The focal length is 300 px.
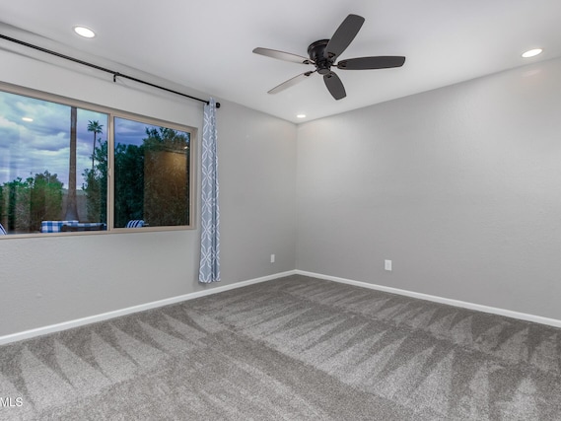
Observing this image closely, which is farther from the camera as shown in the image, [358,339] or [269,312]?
[269,312]

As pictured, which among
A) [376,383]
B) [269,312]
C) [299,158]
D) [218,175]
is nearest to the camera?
[376,383]

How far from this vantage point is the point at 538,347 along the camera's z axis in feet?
8.26

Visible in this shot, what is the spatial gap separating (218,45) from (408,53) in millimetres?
1758

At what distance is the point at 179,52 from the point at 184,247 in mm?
2116

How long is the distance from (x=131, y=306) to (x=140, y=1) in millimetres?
2767

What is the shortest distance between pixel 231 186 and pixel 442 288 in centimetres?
292

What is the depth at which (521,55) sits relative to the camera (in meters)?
2.90

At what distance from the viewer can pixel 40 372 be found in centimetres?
195

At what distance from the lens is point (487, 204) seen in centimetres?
335

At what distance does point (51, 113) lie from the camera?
8.74 ft

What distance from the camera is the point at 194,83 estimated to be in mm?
3473

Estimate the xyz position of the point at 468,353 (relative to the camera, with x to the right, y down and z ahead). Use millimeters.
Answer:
(1462, 1114, 2393)

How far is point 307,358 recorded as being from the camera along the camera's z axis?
225 centimetres

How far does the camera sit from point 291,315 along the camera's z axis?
3.14 metres

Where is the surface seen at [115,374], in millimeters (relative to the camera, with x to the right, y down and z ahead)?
(-1104, 1095, 1953)

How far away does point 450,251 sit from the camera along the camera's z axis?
3.59 meters

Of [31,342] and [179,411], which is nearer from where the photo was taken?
[179,411]

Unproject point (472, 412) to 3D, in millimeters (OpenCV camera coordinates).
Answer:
(1065, 1124, 1708)

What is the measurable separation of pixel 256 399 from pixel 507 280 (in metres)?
2.94

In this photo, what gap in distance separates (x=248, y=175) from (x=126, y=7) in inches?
97.2

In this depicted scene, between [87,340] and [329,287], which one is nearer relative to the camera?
[87,340]

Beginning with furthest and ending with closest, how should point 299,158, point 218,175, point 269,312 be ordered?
1. point 299,158
2. point 218,175
3. point 269,312
